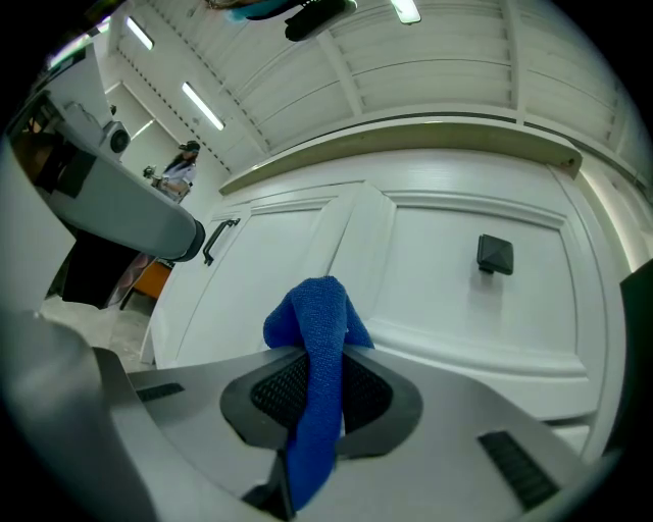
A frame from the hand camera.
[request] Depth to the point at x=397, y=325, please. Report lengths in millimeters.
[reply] 106 mm, roughly.
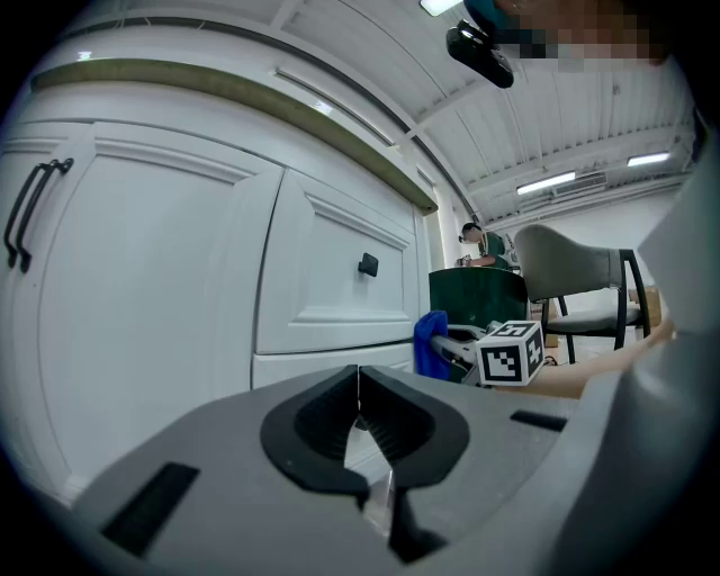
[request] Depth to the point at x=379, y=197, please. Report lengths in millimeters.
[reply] 307 mm, roughly.
